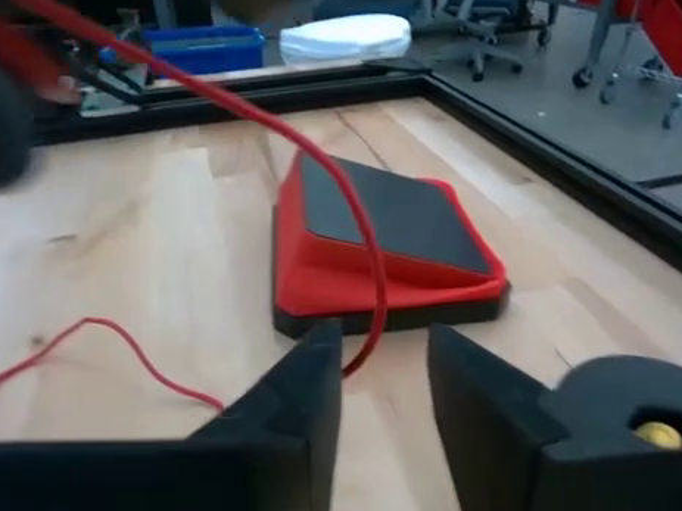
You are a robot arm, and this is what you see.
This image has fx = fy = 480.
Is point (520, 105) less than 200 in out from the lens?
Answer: Yep.
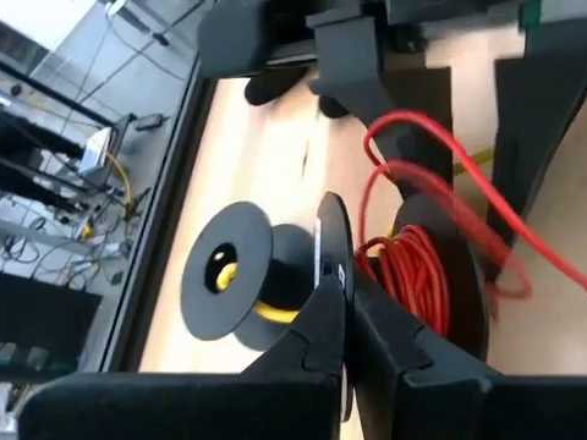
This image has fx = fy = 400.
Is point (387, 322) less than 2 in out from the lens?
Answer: Nope.
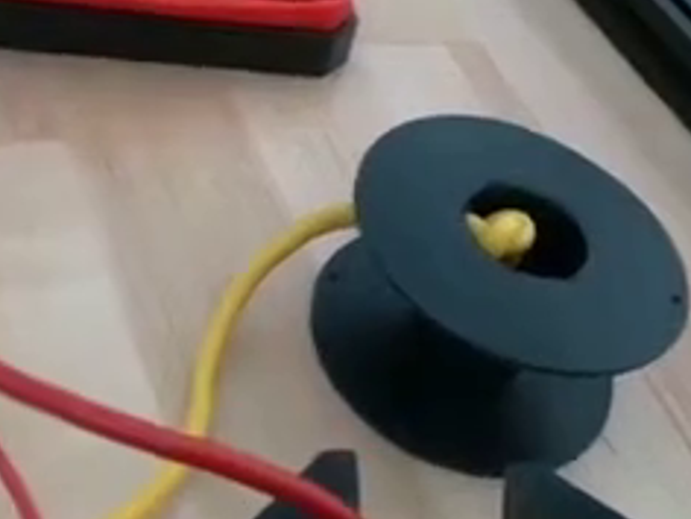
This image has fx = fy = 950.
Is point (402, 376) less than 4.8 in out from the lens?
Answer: Nope.
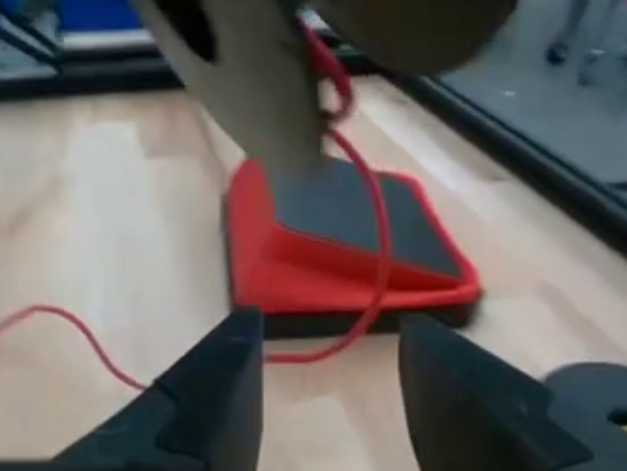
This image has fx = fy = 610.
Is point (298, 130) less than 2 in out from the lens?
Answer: Nope.
